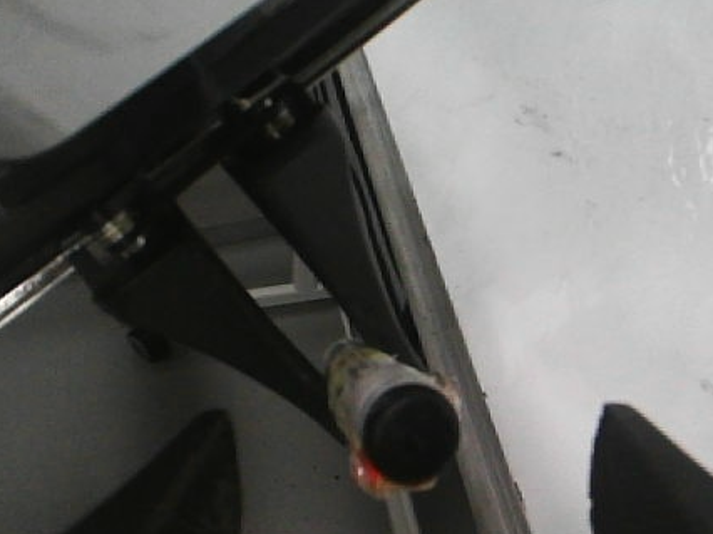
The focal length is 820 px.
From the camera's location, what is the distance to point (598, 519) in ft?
0.358

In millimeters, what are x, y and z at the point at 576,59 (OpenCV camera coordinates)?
(92, -87, 335)

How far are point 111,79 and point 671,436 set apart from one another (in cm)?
22.6

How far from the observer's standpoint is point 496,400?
1.030 ft

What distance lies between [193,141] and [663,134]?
19.3cm

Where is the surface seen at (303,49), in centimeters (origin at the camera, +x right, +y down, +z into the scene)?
(-1.1, -4.4, 16.6)

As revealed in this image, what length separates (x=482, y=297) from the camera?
333 millimetres

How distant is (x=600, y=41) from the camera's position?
32.7 centimetres

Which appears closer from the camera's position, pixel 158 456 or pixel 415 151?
pixel 158 456

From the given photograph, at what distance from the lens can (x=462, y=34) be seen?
1.289 ft

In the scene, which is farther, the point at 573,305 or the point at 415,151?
the point at 415,151

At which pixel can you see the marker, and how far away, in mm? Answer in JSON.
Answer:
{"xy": [394, 422], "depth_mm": 143}

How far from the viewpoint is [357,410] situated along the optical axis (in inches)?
5.91

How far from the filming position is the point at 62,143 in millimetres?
89

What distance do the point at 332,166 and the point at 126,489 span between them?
0.291 feet

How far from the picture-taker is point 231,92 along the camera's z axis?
15.5cm

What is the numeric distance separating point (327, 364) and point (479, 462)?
0.141 m

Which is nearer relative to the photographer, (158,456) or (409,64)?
(158,456)

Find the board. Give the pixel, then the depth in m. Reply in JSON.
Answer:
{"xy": [687, 112], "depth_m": 0.286}
